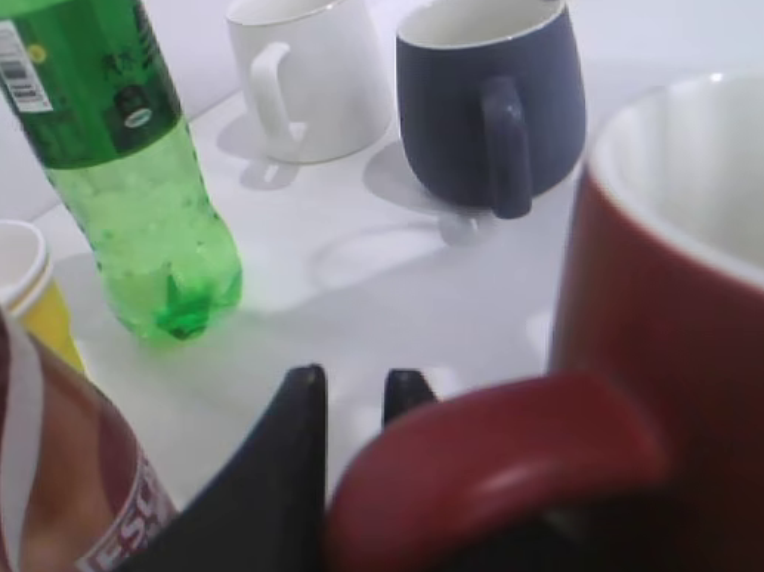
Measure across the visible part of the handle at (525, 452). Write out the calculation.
Actual span ≈ 3.6 cm
Endpoints: (325, 543), (636, 403)
Span in the image = √((636 − 325)² + (543 − 403)²) = 341 px
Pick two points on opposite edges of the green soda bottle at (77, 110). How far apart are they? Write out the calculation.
Actual span ≈ 5.6 cm
Endpoints: (26, 136), (165, 67)
Span in the image = √((165 − 26)² + (136 − 67)²) = 155 px
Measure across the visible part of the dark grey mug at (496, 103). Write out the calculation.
Actual span ≈ 8.3 cm
Endpoints: (399, 110), (582, 97)
Span in the image = √((582 − 399)² + (110 − 97)²) = 183 px
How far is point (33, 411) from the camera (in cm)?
15.2
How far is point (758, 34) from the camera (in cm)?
43.3
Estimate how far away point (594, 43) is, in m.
0.48
